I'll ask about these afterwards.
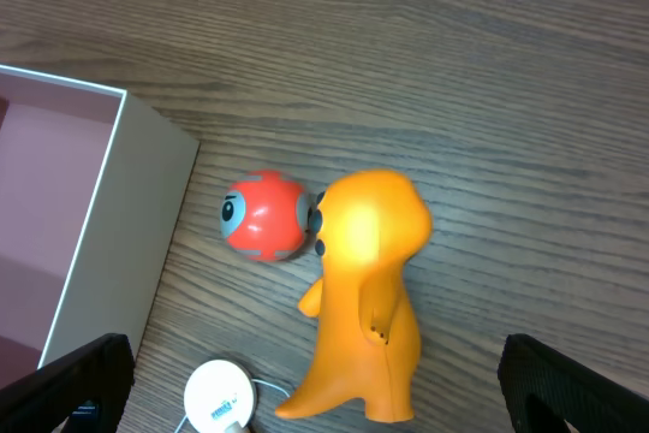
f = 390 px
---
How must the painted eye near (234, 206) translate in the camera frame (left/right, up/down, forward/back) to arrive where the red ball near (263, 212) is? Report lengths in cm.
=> right 1.7, down 0.4, back 0.3
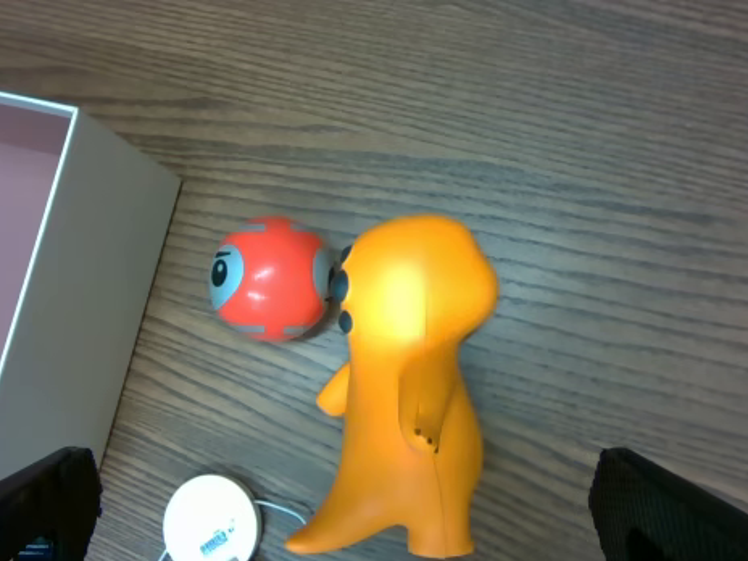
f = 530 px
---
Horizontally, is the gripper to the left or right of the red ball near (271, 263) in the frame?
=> right
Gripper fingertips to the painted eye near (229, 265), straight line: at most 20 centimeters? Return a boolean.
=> true
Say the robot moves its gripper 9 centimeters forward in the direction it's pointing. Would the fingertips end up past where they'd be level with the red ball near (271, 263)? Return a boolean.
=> false
